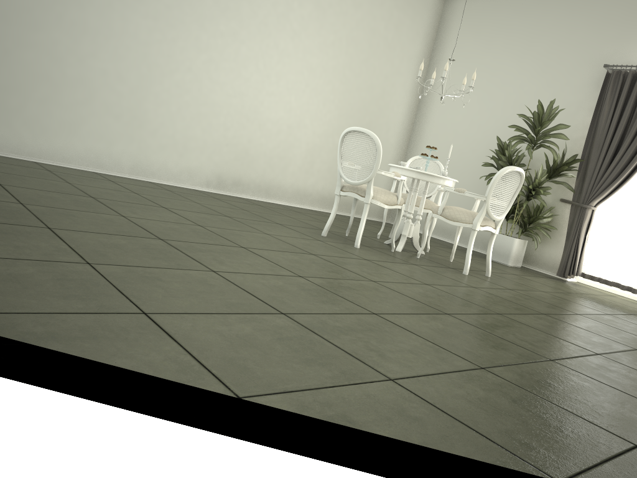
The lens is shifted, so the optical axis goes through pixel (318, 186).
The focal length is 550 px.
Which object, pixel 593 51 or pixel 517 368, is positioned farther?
pixel 593 51

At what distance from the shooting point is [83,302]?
72.7 inches

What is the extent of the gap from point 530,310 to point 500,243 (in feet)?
10.1

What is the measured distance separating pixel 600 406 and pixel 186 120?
5.25 metres

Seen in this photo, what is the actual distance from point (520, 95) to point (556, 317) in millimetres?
4475

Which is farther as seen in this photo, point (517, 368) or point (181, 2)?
point (181, 2)

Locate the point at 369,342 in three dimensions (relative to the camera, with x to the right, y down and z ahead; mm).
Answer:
(204, 623, 2208)

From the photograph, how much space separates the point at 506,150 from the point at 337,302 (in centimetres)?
459

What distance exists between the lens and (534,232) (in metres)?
7.19

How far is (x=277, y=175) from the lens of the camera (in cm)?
738

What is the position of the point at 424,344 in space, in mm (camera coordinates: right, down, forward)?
(458, 679, 2370)

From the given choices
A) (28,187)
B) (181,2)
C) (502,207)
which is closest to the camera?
(28,187)

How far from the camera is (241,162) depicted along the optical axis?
6.97 m

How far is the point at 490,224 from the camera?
5133 millimetres

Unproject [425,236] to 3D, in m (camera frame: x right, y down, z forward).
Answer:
(1.03, 0.48, 5.29)

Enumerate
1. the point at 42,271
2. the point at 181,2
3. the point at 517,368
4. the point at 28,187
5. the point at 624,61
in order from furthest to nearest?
the point at 624,61, the point at 181,2, the point at 28,187, the point at 517,368, the point at 42,271

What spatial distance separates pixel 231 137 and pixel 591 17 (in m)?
4.86

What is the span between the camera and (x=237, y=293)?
2.44 m

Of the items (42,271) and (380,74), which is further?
(380,74)

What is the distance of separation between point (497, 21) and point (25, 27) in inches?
245

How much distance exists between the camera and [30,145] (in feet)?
17.6

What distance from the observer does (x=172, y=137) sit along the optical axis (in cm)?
631

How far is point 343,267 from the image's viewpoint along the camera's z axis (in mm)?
3757
